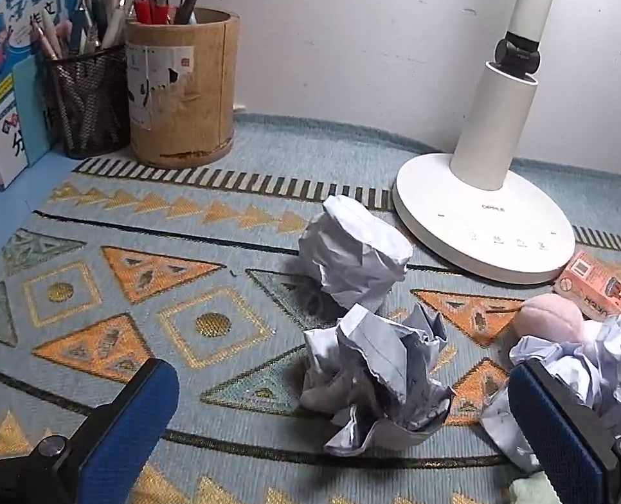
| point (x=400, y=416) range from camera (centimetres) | 13.5 |
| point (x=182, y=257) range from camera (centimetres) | 23.8 |
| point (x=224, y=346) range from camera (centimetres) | 19.4 |
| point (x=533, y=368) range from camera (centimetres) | 9.6 |
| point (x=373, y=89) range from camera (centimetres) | 34.4 |
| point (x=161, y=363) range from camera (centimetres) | 10.3 |
